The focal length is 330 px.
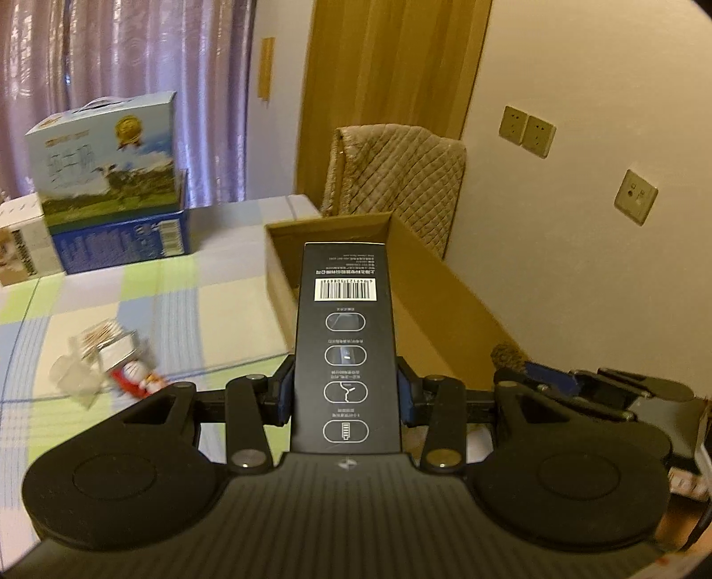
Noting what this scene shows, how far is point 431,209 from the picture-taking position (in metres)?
0.94

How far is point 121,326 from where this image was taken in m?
0.43

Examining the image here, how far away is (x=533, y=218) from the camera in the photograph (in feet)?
2.45

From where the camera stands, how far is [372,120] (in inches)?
30.32

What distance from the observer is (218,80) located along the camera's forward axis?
45.59 inches

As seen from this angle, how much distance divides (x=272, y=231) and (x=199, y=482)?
435 millimetres

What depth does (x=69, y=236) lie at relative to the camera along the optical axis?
0.44 metres

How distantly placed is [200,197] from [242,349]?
129.4cm

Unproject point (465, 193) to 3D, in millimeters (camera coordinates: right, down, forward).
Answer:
(363, -274, 953)

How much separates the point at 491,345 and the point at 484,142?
697mm

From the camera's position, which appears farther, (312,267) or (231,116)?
(231,116)

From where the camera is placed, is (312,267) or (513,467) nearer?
(513,467)

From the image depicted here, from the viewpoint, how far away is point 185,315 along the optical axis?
475mm

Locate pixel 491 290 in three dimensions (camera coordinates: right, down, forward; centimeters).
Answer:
(42.9, 2.3, 92.9)

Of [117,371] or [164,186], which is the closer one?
[117,371]

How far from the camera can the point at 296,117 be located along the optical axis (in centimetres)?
72.7

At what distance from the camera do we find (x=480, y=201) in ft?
2.96

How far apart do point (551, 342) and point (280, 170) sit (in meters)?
0.89

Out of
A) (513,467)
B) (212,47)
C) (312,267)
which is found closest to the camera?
(513,467)

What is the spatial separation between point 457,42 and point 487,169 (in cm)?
37.8

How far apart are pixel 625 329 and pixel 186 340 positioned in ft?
2.83

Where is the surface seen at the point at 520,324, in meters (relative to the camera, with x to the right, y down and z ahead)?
(0.488, 0.119, 0.840)

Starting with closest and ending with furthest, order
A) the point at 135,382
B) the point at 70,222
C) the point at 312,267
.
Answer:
the point at 312,267 → the point at 135,382 → the point at 70,222
